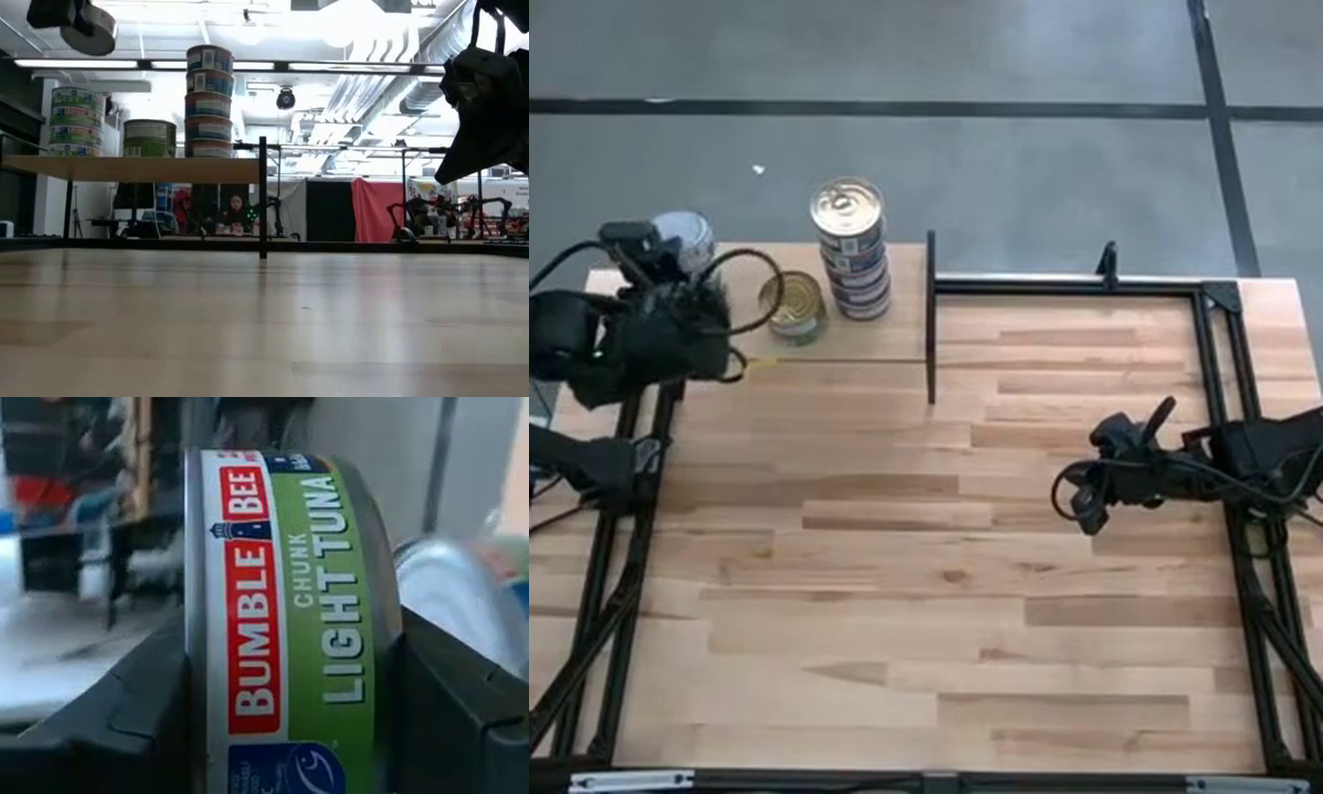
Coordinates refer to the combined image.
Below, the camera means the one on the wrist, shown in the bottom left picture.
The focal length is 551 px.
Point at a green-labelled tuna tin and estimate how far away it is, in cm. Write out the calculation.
Location: (285, 650)
Edge pixels: (202, 642), (391, 642)
Apparent size = 391 - 202 = 189 px
True size ≈ 2.9 cm
Distance = focal length × true size / apparent size = 551 × 2.9 / 189 = 8.5 cm
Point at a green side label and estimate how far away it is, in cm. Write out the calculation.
Location: (344, 587)
Edge pixels: (209, 643), (373, 642)
Apparent size = √((373 - 209)² + (643 - 642)²) = 164 px
True size ≈ 2.5 cm
Distance = focal length × true size / apparent size = 551 × 2.5 / 164 = 8.4 cm
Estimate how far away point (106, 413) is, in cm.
368.0
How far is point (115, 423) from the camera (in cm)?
355.7
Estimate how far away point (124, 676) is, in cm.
7.2
